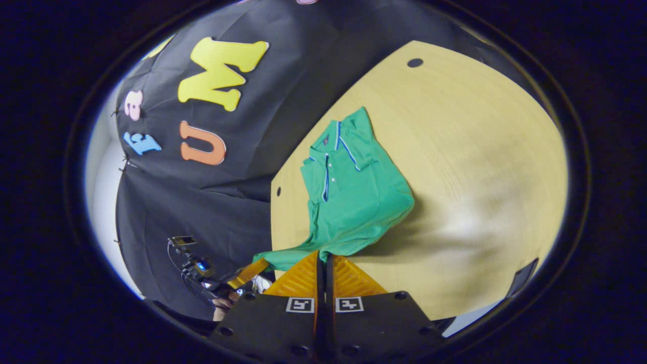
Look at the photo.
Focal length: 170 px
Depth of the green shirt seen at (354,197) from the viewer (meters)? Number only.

0.371

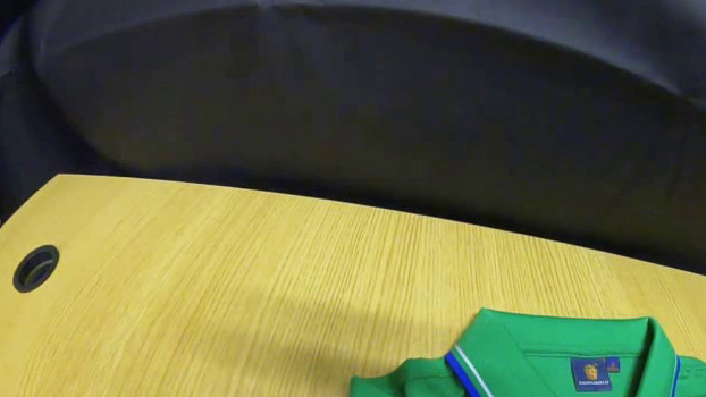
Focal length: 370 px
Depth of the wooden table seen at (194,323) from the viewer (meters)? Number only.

0.184

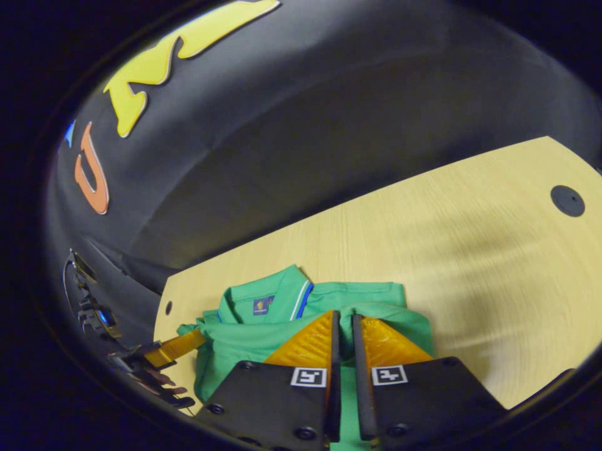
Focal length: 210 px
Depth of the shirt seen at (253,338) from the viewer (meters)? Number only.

0.185

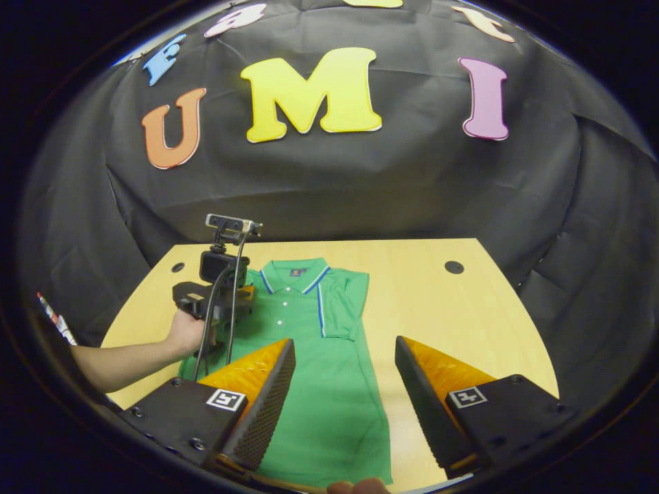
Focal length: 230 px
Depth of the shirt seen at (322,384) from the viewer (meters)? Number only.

0.299

